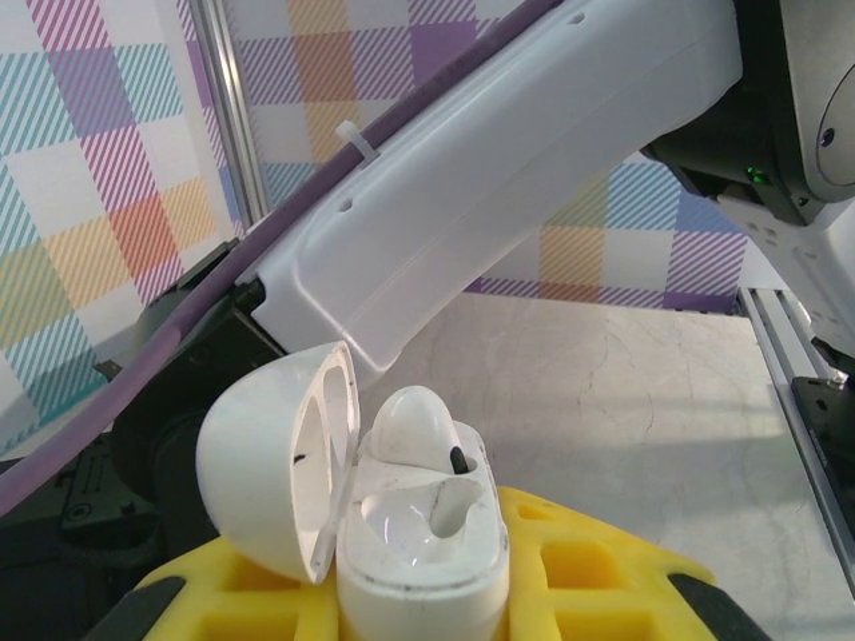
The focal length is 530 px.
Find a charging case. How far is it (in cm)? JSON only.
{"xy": [289, 510], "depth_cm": 5.4}
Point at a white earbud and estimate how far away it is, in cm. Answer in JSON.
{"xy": [414, 433], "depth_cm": 7.8}
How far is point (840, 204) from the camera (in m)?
0.207
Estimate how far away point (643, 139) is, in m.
0.172
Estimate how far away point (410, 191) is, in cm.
15.6
